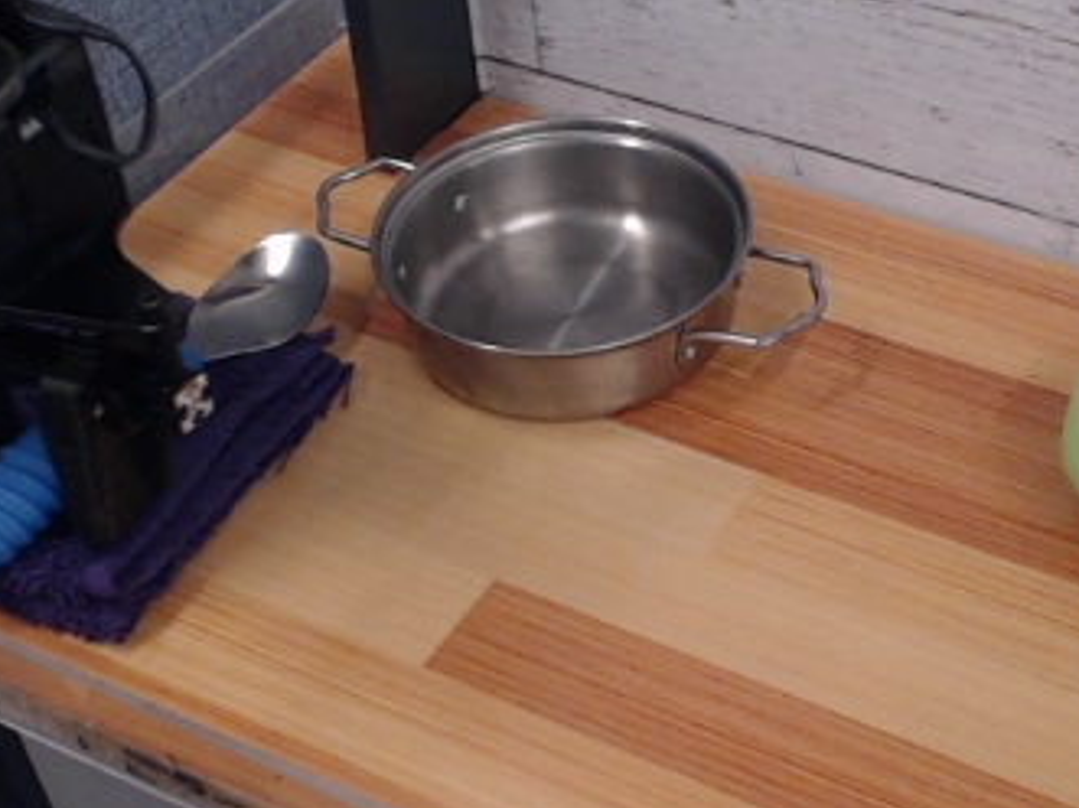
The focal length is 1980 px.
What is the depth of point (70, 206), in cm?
43.0
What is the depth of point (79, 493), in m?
0.442
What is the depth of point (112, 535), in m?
0.450
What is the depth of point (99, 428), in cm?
42.6
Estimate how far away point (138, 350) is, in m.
0.431
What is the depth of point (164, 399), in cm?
42.3
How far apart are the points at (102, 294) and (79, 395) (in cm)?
2.2
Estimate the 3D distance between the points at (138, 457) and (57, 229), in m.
0.056
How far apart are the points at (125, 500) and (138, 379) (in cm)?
4.0
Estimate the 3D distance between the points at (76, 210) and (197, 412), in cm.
5.2
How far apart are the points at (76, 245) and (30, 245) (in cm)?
1.4
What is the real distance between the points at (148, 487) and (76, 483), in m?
0.023
